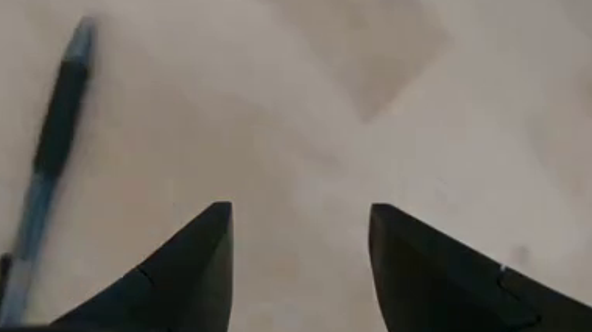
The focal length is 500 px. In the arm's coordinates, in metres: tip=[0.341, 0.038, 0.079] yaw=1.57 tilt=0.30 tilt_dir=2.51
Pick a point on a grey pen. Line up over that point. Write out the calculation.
Grey pen: at (3, 310)
Spot straight below the gripper: (237, 156)
Gap right in the image: about -0.088 m
Gap up in the image: about -0.055 m
Image right, in the arm's axes = (cos(yaw), sin(yaw)) = (cos(1.57), sin(1.57)) = (0.001, 1.000)
Image up, in the arm's axes = (-sin(yaw), cos(yaw)) = (-1.000, 0.001)
Move = gap right * image right + gap up * image up = -0.088 * (0.001, 1.000) + (-0.055) * (-1.000, 0.001) = (0.055, -0.088) m
New position = tip + move = (0.341, 0.038) + (0.055, -0.088) = (0.396, -0.050) m
Distance to move = sqrt(0.055^2 + (-0.088)^2) = 0.104 m
Already lined up (within 0.02 m)? 0.104 >= 0.02, so no
